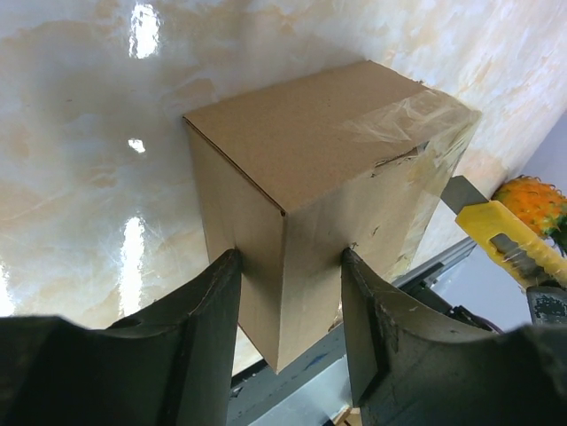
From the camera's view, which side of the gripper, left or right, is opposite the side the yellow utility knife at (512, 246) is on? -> Left
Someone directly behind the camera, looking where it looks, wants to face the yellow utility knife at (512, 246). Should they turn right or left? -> Right
